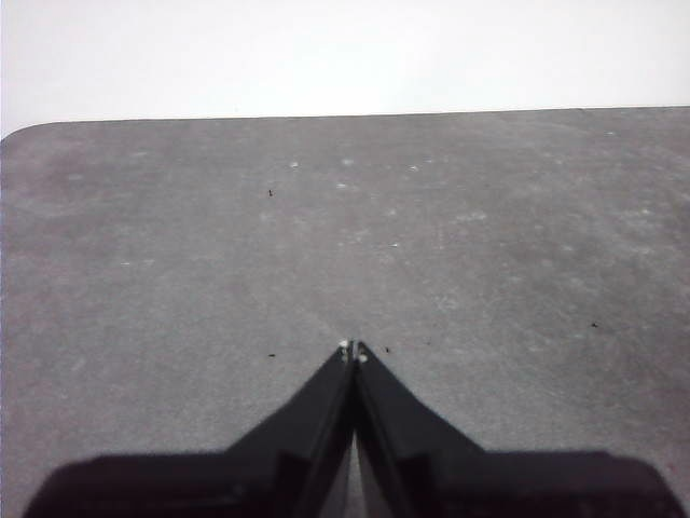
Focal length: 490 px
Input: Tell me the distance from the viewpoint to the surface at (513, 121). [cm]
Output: 74.7 cm
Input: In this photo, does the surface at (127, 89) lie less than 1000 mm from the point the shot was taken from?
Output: yes
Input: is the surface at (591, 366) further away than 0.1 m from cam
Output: yes
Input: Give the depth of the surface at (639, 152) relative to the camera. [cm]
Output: 63.9 cm
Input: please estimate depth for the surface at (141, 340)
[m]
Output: 0.318 m
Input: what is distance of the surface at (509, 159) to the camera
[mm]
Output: 613 mm
